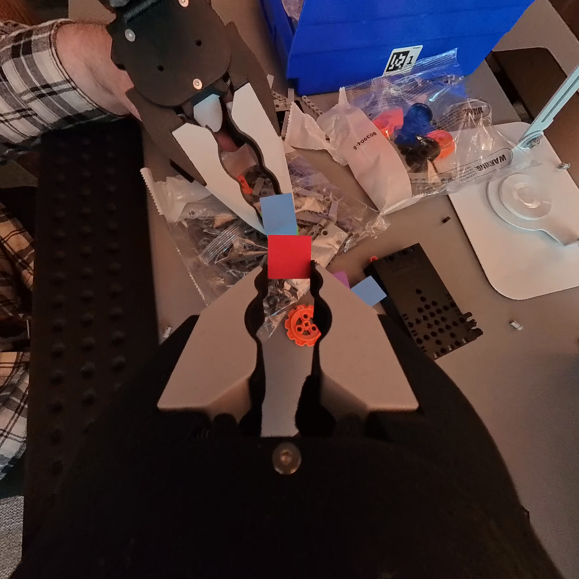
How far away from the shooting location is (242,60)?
0.569ft

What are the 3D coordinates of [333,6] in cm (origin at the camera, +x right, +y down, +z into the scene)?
(4.2, -27.3, 23.5)

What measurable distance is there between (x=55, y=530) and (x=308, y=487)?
0.150ft

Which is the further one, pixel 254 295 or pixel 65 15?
pixel 65 15

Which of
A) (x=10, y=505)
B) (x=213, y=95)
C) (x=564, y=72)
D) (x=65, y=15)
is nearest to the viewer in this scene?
(x=213, y=95)

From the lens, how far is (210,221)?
0.804 ft

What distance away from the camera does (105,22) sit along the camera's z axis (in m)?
0.338

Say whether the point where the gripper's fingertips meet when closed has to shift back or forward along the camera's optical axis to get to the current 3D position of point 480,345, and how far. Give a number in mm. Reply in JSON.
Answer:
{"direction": "forward", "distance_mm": 94}

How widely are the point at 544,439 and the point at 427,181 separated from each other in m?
0.273

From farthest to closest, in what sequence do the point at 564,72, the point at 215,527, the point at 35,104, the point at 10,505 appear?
the point at 10,505 → the point at 564,72 → the point at 35,104 → the point at 215,527

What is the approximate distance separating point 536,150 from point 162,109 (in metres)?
0.439

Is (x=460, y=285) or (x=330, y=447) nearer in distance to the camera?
(x=330, y=447)

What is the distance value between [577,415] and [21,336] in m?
0.631

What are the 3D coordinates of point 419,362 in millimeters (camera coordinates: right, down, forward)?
(40, 22, 75)

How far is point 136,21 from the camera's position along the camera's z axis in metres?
0.150

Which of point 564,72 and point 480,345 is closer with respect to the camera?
point 480,345

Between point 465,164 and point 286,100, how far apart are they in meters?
0.226

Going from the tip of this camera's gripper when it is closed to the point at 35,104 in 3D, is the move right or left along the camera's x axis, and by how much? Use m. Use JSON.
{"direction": "left", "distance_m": 0.244}

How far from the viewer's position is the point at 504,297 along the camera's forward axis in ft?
0.861

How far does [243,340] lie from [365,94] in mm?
359

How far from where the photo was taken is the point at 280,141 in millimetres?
196

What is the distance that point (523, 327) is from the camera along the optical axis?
255mm

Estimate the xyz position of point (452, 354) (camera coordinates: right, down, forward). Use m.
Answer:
(0.163, 0.065, 0.243)

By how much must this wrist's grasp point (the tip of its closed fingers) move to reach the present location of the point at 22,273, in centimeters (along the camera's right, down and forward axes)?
(-35.9, -0.7, 17.4)

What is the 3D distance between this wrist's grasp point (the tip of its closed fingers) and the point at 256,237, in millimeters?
98

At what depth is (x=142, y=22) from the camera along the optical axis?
15.1 cm

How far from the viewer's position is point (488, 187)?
291 mm
